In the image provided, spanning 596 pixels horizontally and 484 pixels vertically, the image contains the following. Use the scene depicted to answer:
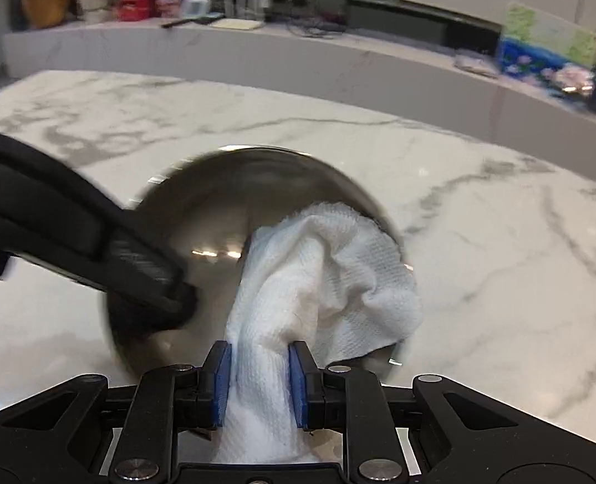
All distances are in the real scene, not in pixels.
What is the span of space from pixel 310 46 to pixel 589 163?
1092mm

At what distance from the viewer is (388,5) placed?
142.9cm

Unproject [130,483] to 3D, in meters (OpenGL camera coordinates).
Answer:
(-0.024, -0.035, -0.050)

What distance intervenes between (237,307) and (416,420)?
76 millimetres

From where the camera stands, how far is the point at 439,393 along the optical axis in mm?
84

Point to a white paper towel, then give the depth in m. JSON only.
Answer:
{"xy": [318, 265], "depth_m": 0.147}

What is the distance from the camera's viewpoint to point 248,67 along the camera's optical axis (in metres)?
1.485

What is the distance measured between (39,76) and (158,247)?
771mm

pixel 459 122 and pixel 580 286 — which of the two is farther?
pixel 459 122

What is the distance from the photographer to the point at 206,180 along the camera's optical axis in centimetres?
15.2

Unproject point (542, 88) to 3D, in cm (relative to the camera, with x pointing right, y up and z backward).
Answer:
(91.7, 56.5, -127.2)

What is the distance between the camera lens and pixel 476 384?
22.1 cm

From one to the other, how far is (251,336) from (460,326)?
179mm

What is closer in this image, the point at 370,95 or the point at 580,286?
the point at 580,286

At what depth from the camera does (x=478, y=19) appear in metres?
1.332

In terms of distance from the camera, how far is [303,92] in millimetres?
1474

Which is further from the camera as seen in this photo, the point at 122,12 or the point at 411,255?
the point at 122,12

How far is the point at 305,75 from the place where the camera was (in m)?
1.437
